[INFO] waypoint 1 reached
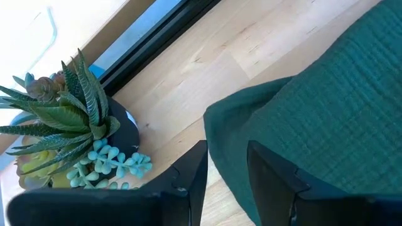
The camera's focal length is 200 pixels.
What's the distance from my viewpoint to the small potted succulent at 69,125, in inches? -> 6.1 in
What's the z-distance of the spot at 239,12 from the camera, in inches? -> 8.5 in
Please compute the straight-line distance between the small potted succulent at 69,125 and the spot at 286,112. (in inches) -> 6.5 in
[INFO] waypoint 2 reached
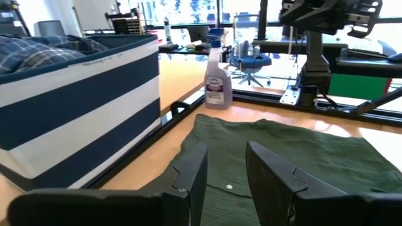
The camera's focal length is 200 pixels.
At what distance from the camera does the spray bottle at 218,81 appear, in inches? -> 27.9 in
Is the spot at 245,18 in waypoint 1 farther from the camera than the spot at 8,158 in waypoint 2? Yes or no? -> no
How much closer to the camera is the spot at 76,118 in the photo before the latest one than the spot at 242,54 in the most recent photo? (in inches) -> 112.2 in
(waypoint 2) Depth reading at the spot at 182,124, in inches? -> 26.7 in
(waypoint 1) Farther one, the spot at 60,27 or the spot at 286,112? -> the spot at 60,27
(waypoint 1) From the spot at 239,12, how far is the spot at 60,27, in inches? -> 10.3 in
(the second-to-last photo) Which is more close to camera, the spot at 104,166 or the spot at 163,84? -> the spot at 104,166
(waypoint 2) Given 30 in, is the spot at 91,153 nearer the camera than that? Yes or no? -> yes
